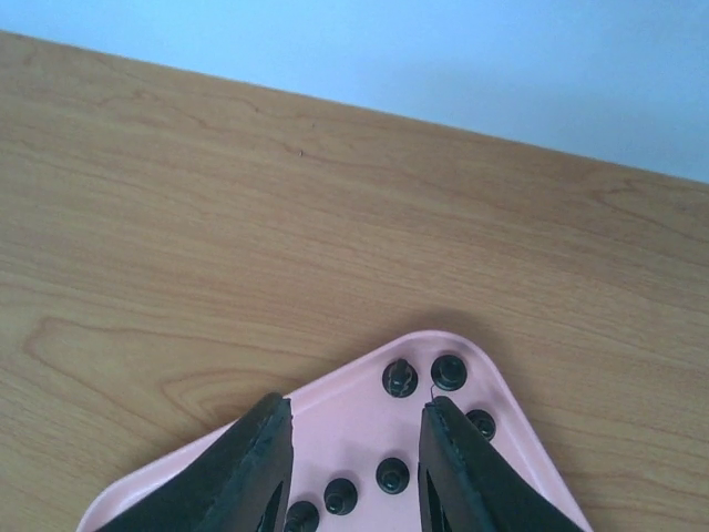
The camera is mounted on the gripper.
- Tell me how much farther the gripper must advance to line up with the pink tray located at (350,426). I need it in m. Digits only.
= 0.087
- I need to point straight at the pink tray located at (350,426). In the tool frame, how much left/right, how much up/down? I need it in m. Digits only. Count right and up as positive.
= -0.005, -0.092
